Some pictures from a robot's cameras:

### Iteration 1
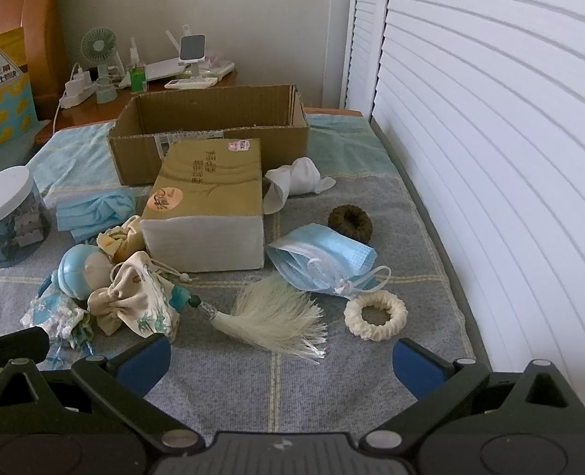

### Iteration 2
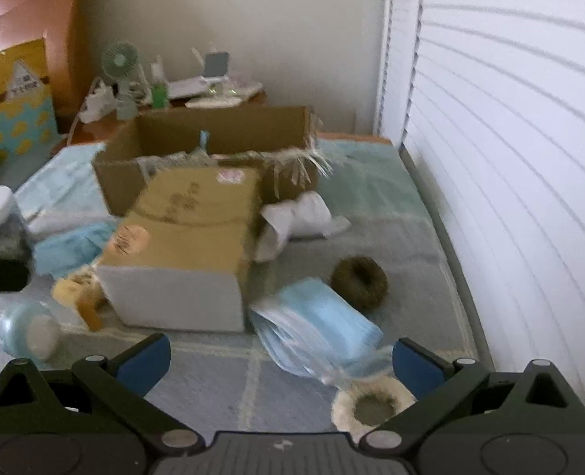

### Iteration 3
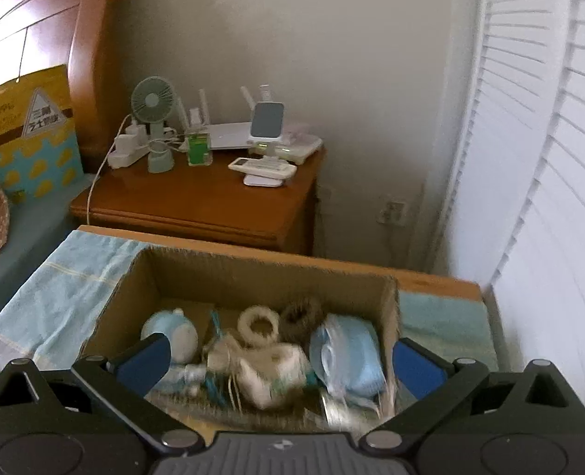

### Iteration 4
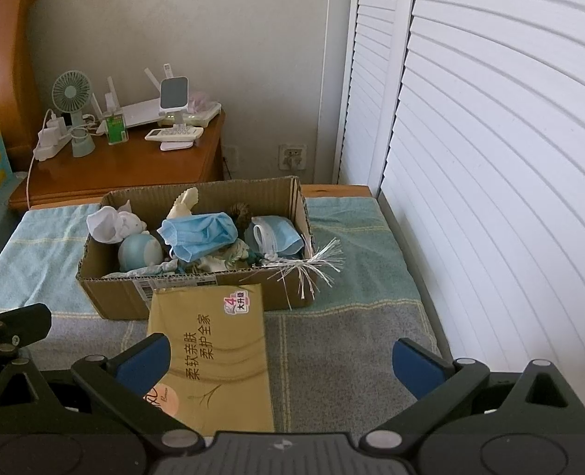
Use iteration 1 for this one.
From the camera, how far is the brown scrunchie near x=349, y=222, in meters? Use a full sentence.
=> The photo places the brown scrunchie near x=349, y=222 at a depth of 0.319 m.
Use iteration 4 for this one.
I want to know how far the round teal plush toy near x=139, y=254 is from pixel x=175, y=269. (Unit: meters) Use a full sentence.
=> The straight-line distance between the round teal plush toy near x=139, y=254 and pixel x=175, y=269 is 0.045 m.
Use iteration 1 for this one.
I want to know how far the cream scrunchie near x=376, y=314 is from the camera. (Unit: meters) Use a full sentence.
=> The z-distance from the camera to the cream scrunchie near x=376, y=314 is 0.255 m.
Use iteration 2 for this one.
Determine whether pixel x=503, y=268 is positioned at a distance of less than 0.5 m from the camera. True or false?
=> true
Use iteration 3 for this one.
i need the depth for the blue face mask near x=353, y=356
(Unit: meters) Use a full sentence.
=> The camera is separated from the blue face mask near x=353, y=356 by 0.244 m.
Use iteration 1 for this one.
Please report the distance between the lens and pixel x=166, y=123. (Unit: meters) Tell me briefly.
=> The photo places pixel x=166, y=123 at a depth of 0.457 m.
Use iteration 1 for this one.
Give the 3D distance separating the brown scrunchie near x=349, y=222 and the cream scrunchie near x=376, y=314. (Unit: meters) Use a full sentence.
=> Measured in 3D, the distance from the brown scrunchie near x=349, y=222 to the cream scrunchie near x=376, y=314 is 0.098 m.
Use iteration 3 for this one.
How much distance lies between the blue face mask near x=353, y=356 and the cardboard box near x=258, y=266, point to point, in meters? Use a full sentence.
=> As the crow flies, the blue face mask near x=353, y=356 to the cardboard box near x=258, y=266 is 0.109 m.
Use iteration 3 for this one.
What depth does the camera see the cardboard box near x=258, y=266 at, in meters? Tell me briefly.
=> The cardboard box near x=258, y=266 sits 0.291 m from the camera.
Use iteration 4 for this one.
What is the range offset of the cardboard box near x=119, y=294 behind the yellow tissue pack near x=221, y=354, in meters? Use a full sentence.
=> The additional distance from the camera to the cardboard box near x=119, y=294, beyond the yellow tissue pack near x=221, y=354, is 0.053 m.
